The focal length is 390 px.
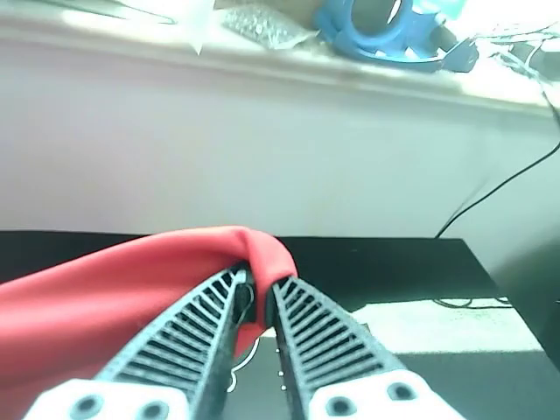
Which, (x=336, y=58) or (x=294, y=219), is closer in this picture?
(x=336, y=58)

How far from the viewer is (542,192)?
0.618m

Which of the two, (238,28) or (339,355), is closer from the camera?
(339,355)

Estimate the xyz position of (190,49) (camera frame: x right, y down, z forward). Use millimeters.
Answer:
(-90, -146, 360)

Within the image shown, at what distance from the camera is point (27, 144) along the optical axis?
40.9cm

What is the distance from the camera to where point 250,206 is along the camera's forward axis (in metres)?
0.520

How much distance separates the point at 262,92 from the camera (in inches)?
16.59

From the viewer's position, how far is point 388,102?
1.498 ft

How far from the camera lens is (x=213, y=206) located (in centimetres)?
50.8

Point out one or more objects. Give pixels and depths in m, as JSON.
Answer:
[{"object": "pale wall", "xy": [262, 149], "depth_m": 0.469}]

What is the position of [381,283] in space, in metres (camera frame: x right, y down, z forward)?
(0.122, 0.098, 0.526)

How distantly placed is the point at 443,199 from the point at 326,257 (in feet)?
0.656

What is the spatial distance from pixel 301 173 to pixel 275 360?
22.9cm

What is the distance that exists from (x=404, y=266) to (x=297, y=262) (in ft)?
0.520

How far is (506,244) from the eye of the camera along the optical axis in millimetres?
694

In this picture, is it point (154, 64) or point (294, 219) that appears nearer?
point (154, 64)

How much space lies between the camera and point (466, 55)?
16.72 inches

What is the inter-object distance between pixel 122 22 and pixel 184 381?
347 mm
